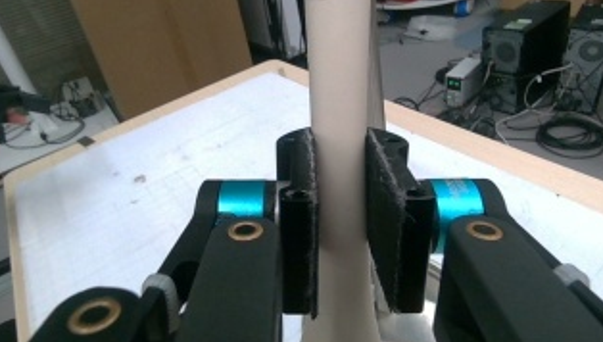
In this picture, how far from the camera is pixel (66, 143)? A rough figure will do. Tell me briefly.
Roughly 204 centimetres from the viewpoint.

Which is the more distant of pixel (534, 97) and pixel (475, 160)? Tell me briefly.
Farther: pixel (534, 97)

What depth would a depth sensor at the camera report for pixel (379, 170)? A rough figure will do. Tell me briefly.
Its depth is about 9 centimetres.

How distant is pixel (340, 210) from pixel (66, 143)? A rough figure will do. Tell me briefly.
My estimate is 227 centimetres.

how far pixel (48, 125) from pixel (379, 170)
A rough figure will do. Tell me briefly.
Best guess: 253 centimetres.

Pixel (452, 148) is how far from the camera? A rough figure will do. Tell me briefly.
54 centimetres from the camera.

